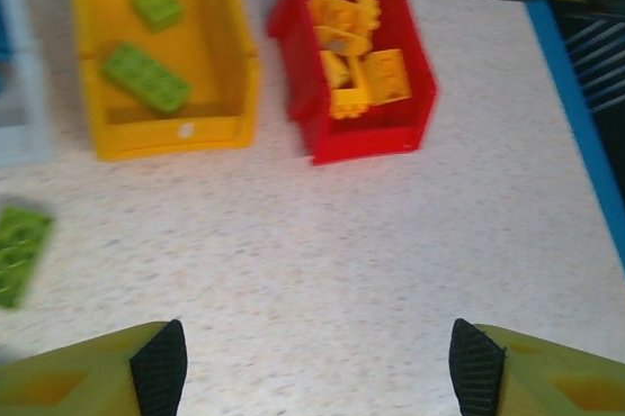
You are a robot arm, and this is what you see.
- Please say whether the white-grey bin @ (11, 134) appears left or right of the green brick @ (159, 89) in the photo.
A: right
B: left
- B
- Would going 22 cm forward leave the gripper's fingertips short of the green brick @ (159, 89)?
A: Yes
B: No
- A
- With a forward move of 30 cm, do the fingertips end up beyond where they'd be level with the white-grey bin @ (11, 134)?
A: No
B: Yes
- B
